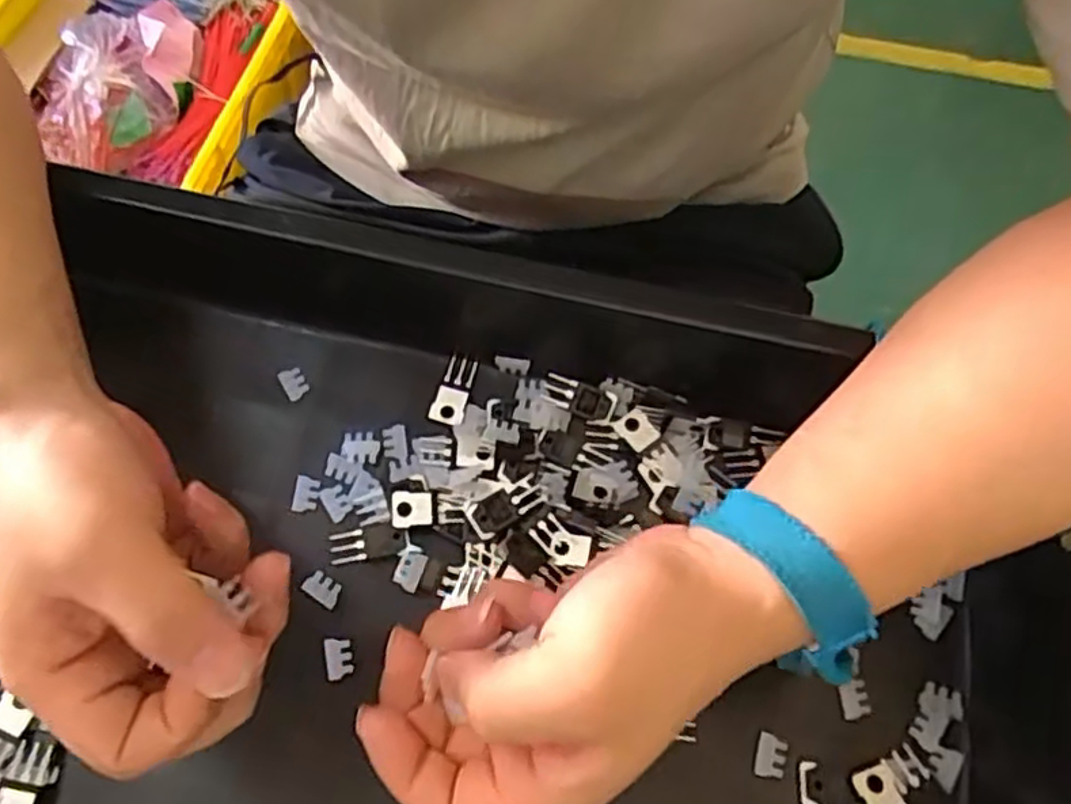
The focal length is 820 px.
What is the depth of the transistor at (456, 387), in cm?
38.6
